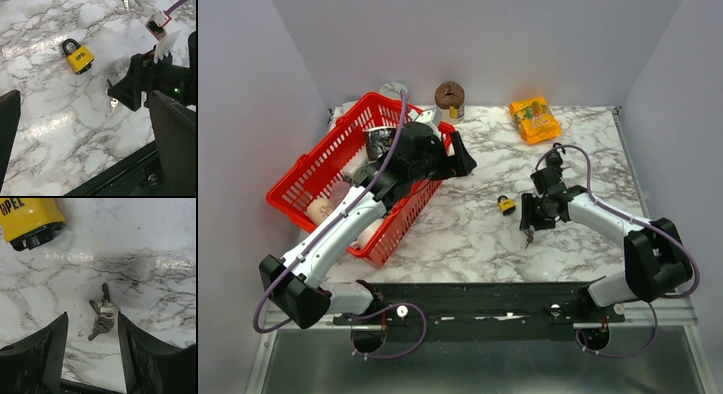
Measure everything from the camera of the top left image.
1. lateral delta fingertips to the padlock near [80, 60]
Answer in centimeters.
Left: 2.0 centimeters.
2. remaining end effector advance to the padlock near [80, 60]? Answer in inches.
8.1 inches.
